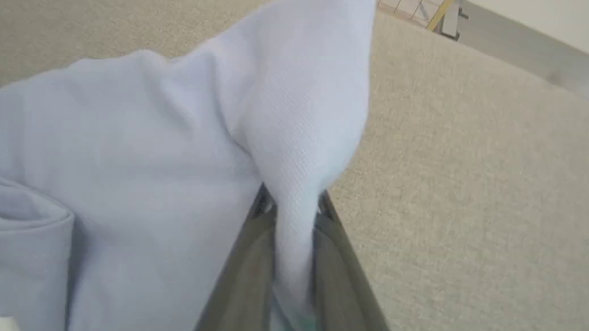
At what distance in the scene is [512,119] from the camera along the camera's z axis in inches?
10.58

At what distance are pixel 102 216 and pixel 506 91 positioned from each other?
1.194ft

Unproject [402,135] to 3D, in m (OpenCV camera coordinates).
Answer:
(0.088, -0.025, 0.233)

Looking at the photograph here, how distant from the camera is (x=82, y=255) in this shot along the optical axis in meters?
0.145

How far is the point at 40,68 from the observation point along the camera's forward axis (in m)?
0.203

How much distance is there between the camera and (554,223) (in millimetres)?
227

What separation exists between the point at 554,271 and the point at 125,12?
0.410 meters

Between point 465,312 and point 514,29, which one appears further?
point 514,29

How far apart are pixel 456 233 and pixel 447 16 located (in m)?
0.801

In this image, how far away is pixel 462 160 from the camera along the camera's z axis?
0.767 feet

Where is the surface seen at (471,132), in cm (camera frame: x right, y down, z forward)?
(15.5, -2.9, 24.9)

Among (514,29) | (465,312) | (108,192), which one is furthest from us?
(514,29)

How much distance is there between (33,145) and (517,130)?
0.376m

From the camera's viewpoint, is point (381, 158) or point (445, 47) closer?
point (381, 158)

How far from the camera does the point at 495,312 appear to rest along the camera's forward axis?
191mm

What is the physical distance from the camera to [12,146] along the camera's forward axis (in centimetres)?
15.4

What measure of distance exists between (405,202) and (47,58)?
0.991 feet

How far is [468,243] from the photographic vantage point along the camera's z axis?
205 mm

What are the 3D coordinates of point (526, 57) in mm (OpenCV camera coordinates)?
(754, -351, 904)

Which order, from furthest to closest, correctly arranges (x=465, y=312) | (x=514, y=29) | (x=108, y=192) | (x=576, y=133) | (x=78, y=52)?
(x=514, y=29) > (x=576, y=133) > (x=78, y=52) > (x=465, y=312) > (x=108, y=192)

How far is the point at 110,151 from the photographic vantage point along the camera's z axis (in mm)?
150

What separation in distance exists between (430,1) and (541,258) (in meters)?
0.718

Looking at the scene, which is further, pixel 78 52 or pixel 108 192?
pixel 78 52
